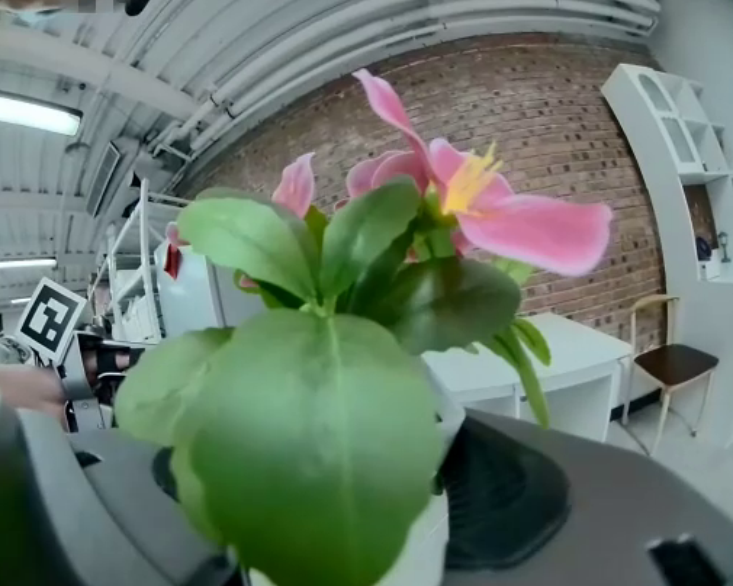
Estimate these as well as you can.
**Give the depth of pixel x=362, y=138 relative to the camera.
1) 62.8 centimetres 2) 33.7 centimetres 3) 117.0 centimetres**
3

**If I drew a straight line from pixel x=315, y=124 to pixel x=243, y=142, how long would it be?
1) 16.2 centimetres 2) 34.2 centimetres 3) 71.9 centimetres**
3

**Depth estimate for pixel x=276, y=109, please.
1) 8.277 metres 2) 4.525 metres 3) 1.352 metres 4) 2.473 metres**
3

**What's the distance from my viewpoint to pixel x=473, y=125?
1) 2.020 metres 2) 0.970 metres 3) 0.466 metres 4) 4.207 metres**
2

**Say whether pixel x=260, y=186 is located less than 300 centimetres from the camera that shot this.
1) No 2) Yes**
2

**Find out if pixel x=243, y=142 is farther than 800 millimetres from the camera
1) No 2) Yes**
2

